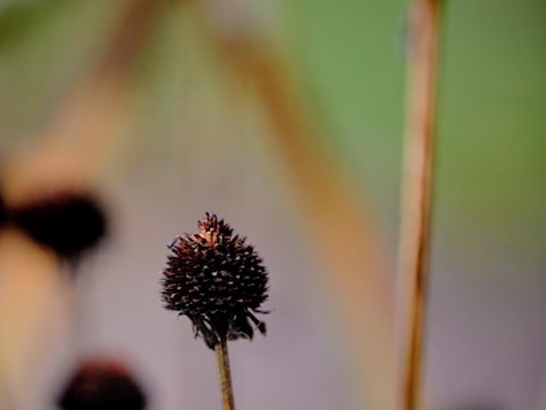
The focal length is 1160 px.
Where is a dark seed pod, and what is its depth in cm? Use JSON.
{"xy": [216, 282], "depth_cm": 17.0}
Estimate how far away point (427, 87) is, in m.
0.181
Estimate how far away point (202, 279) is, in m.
0.170
